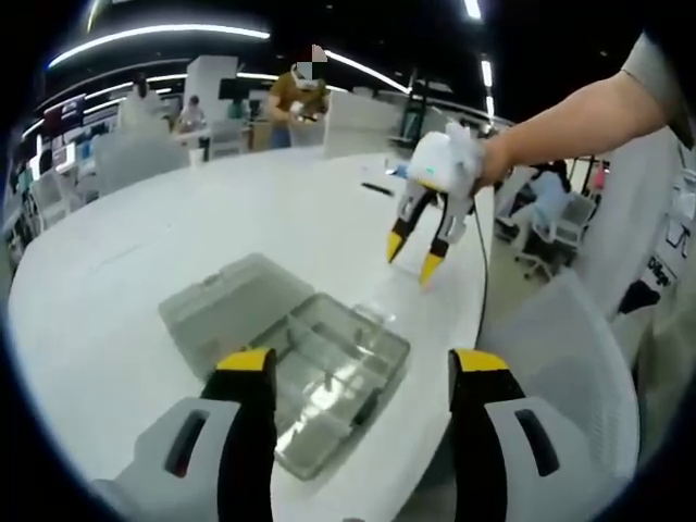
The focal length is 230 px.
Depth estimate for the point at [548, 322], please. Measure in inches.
Looks like 7.6 inches.
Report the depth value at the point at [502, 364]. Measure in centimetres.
The point at [502, 364] sits about 8.0 centimetres away.
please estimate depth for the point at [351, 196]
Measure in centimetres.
Somewhere near 66.4 centimetres.
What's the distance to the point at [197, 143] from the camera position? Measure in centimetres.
It's roughly 202.7 centimetres from the lens.
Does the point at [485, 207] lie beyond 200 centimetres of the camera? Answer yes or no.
No.
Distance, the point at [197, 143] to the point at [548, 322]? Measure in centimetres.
Roughly 314.8 centimetres.
